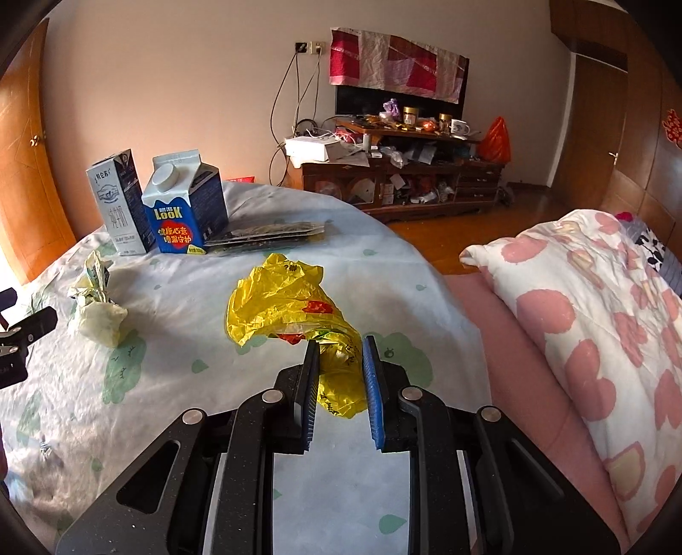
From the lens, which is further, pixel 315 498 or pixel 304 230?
pixel 304 230

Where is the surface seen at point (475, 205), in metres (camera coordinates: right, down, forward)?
(0.988, -0.534, 1.638)

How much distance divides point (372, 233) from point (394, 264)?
56 mm

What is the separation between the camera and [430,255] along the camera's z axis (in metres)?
1.319

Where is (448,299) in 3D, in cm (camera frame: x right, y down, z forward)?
(9.1, 1.6, 20.1)

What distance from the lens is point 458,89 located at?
128.4 cm

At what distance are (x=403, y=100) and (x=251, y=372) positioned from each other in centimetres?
167.2

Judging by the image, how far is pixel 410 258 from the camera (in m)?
0.241

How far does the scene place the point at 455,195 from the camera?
1541 millimetres

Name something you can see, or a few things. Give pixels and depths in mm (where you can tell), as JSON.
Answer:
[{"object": "crumpled yellow plastic bag", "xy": [281, 303], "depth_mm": 138}, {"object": "pink-spotted quilt", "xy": [597, 299]}]

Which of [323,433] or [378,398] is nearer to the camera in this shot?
[378,398]

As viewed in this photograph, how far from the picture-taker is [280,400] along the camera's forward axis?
0.075 metres

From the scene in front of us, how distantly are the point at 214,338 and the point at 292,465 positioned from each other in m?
0.110

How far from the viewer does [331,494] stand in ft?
0.335

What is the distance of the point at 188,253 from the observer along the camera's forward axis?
0.864 feet

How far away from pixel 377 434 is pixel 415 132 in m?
1.416

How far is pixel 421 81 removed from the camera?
3.976ft

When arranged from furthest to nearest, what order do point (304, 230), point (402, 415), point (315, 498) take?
point (304, 230) > point (315, 498) > point (402, 415)
